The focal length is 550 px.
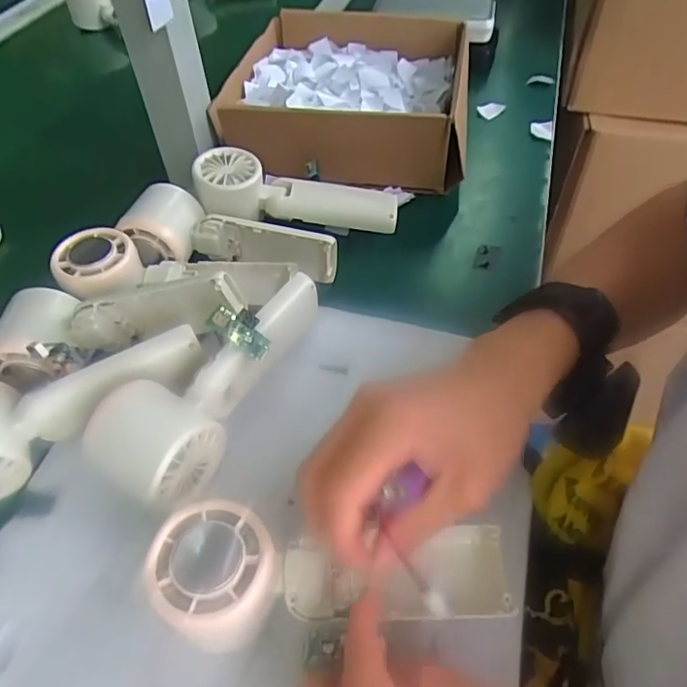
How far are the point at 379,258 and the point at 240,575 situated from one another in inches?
11.13

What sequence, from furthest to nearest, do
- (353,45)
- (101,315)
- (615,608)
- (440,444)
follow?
(353,45), (101,315), (615,608), (440,444)

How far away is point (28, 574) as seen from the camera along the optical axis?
0.954 ft

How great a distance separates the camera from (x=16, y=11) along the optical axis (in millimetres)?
767

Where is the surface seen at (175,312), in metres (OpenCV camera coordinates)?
(-0.107, -0.020, 0.352)

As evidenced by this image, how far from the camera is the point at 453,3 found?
63.5cm

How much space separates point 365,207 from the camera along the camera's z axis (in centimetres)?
44.7

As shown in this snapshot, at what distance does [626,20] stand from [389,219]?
0.50 m

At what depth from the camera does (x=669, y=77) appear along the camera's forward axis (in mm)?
781

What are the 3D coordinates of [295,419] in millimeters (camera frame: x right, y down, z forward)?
(-30, 48, 345)

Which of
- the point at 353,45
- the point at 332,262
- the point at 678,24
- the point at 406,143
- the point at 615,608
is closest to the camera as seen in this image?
the point at 615,608

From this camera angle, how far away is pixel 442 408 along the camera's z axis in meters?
0.24

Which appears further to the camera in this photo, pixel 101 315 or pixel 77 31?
pixel 77 31

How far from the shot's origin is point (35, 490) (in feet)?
1.04

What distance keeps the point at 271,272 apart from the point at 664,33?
682 millimetres

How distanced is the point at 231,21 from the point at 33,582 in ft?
2.69

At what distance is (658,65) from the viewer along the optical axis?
30.06 inches

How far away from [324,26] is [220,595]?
0.55 metres

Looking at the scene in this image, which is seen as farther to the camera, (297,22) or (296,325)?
(297,22)

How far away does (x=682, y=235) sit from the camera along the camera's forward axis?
1.088 ft

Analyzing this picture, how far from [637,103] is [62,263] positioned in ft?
2.60

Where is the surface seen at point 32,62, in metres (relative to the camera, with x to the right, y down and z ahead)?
(-0.448, -0.404, 0.795)

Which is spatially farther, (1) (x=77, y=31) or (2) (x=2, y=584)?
(1) (x=77, y=31)
